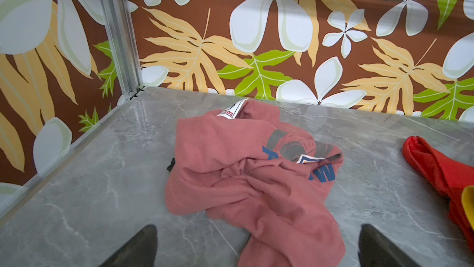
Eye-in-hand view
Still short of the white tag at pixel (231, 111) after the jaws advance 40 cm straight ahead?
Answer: No
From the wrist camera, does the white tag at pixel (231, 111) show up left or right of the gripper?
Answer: Left
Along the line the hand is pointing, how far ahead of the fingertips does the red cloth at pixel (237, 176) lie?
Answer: About 118 mm
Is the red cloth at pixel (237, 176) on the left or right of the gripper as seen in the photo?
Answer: Left
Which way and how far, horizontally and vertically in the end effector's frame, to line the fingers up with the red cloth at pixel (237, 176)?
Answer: Left: 20 mm, then down: 66 mm
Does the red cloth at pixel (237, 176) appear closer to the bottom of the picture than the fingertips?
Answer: No
